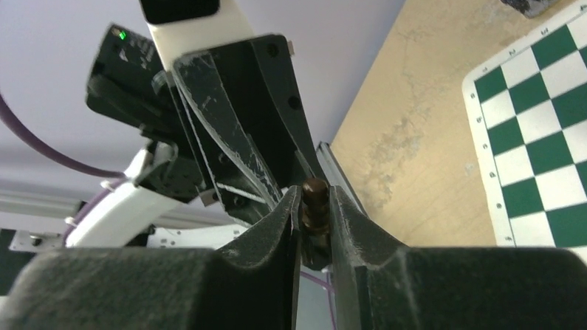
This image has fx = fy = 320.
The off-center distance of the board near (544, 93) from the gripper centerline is 241 mm right.
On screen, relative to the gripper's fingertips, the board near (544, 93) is higher.
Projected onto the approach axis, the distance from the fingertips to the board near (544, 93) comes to 182 mm.
